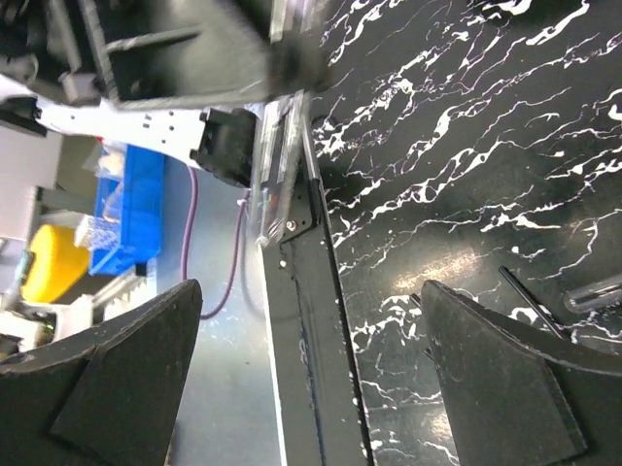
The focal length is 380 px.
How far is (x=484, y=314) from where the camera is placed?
10.2 centimetres

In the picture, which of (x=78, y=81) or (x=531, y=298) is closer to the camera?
(x=78, y=81)

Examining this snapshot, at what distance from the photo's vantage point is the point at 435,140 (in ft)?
1.36

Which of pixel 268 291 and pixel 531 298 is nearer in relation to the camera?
pixel 531 298

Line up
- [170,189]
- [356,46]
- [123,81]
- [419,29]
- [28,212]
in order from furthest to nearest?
1. [28,212]
2. [170,189]
3. [356,46]
4. [419,29]
5. [123,81]

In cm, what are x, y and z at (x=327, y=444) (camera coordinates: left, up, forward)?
(-1.4, -23.4, 42.6)

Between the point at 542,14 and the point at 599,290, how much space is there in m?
0.27

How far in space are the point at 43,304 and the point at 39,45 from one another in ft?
5.78

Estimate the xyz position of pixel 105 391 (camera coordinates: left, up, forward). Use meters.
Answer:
(0.044, -0.033, 0.079)

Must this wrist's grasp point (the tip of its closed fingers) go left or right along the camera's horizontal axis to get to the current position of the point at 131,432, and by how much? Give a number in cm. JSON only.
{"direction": "left", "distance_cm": 4.2}

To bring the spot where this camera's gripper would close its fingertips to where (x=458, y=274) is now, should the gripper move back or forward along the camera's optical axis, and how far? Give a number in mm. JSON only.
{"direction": "forward", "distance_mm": 218}

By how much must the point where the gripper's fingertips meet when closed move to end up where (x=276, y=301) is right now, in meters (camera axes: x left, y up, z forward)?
(0.051, -0.070, 0.379)

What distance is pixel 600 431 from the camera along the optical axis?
0.06 m

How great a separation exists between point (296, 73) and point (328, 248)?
1.245 feet

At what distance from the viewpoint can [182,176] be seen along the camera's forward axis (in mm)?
807

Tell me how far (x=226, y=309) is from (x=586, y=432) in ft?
1.91

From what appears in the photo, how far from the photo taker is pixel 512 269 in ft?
1.10

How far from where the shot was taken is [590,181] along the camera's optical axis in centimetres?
30.8

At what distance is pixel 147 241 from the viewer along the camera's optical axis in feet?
2.59

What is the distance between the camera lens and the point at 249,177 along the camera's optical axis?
18.18 inches

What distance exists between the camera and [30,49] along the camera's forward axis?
221 mm

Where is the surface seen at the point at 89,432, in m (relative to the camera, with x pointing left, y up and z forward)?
(0.044, -0.038, 0.074)

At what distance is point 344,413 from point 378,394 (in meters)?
0.05

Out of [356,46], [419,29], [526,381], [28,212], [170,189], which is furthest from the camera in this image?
[28,212]

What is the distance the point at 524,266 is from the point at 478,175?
0.327ft

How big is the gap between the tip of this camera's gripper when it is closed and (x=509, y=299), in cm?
25.3

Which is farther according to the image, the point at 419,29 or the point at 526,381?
the point at 419,29
